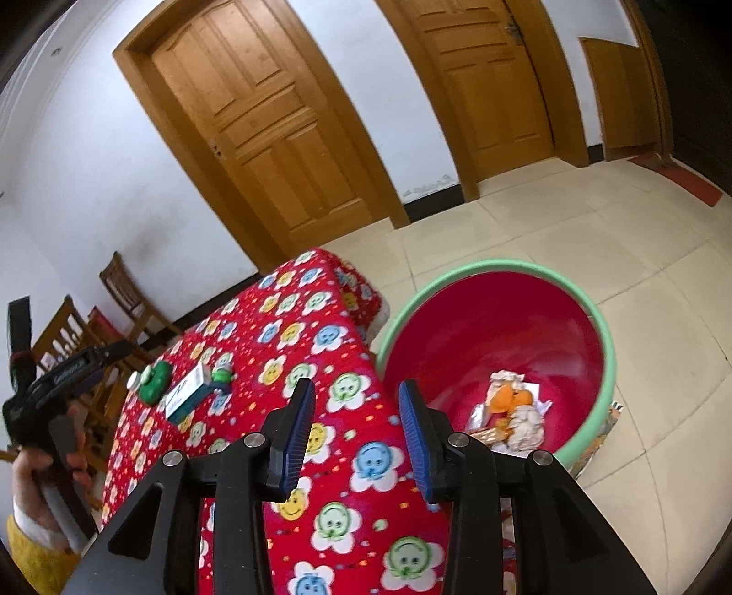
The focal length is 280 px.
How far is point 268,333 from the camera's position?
1.153 feet

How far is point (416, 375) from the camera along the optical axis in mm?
357

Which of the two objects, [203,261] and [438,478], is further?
[203,261]

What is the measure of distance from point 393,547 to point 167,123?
185.7 centimetres

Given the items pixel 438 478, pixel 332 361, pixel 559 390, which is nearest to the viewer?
pixel 438 478

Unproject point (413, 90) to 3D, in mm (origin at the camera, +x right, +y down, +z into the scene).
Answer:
(262, -1082, 1044)

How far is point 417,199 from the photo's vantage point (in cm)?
145.6

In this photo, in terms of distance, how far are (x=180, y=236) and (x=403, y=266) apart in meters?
1.415

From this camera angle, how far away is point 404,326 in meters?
0.323

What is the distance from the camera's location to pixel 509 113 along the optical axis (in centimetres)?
125.8

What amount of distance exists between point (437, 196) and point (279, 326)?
54.53 inches

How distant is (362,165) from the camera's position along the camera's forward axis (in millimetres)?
1493

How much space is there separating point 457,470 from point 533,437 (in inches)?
13.49

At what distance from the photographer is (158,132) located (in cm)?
104.8

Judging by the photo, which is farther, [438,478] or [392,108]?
[392,108]

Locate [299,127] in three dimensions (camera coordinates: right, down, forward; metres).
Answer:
(-0.341, -1.056, 1.333)

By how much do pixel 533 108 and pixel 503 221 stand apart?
97.2 centimetres

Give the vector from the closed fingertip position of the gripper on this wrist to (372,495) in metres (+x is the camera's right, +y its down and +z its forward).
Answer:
(0.007, 0.082, 0.027)

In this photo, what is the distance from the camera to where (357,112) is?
3.698 ft

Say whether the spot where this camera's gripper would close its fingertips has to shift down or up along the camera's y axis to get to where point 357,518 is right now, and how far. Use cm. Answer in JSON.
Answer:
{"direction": "down", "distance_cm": 9.6}

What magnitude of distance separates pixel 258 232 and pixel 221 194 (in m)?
0.362

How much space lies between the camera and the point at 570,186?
1145 mm

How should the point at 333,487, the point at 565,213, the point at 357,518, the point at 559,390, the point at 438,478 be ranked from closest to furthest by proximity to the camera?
the point at 438,478 → the point at 357,518 → the point at 333,487 → the point at 559,390 → the point at 565,213

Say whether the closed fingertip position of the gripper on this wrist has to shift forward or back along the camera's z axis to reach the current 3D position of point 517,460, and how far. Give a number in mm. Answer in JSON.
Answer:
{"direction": "back", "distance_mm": 60}

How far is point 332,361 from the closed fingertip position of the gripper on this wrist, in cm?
13.6

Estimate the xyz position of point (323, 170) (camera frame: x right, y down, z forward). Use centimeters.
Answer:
(-21.5, -84.9, 151.8)

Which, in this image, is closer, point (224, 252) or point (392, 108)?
point (392, 108)
